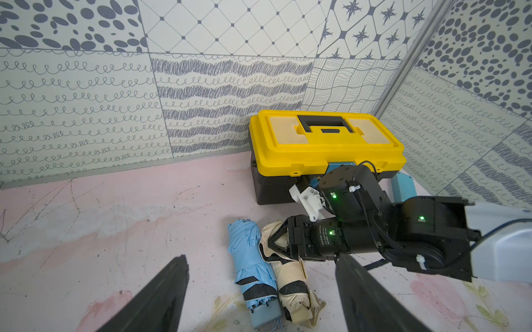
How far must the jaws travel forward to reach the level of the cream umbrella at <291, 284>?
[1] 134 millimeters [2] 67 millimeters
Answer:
[1]
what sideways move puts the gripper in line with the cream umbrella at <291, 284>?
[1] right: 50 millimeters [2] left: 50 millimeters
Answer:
[1]
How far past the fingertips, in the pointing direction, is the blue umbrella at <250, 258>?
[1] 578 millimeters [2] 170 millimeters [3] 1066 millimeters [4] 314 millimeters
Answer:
[2]
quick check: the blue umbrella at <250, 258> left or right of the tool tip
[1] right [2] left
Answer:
[2]
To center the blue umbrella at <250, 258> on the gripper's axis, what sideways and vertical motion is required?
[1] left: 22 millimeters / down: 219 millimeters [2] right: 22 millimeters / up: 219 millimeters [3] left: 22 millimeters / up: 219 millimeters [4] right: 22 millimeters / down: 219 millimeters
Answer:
[1]
